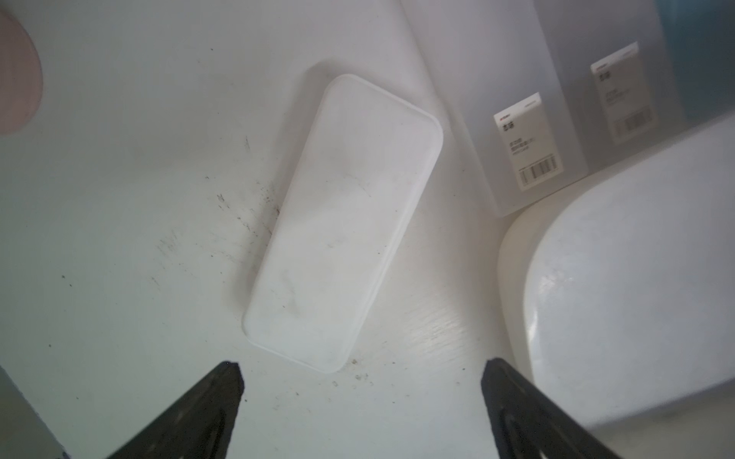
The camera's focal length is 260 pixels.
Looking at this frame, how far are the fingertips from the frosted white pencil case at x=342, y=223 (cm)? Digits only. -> 10.7
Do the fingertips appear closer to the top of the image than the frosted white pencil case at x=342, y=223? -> no
